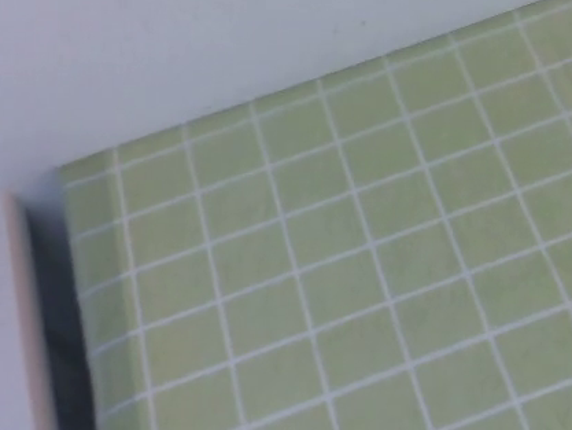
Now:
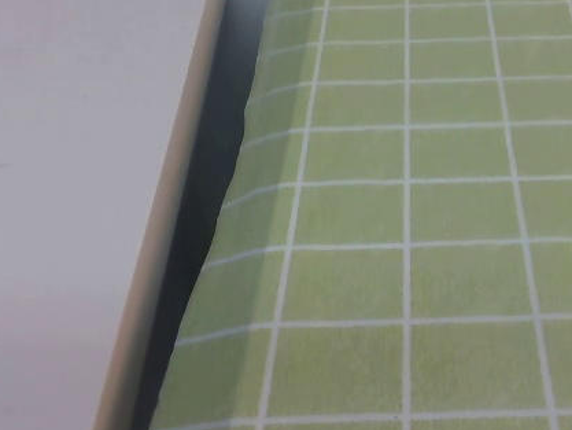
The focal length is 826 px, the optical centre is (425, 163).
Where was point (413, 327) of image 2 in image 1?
out of view
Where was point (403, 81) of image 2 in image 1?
[230, 360]
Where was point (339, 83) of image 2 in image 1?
[173, 381]
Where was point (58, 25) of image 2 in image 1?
out of view
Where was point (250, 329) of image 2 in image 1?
out of view
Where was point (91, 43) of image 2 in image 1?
out of view
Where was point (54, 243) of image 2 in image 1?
out of view
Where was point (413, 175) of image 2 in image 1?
out of view
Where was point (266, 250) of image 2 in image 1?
out of view
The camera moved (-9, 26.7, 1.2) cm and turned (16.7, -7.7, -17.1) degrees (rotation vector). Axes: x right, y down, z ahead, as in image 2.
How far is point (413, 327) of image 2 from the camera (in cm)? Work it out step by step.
Same point in image 1: out of view, so can't triangulate
Estimated depth ≈ 31.2 cm
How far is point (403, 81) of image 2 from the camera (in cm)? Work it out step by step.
Same point in image 1: (230, 360)
Lens distortion: small
With the camera's turn undone = (230, 360) rotated by (-16.7, 7.7, 17.1) degrees = (238, 569)
Parallax in y = 569 - 81 = 488 px
Pixels from centre = 569 - 163 = 406 px
Depth = (focal length · move down - pixels from centre · move ahead) / parallax = (826 · 26.7 - 406 · 1.2) / 488 = (22054.2 - 487.2) / 488 = 21567 / 488 = 44.2 cm
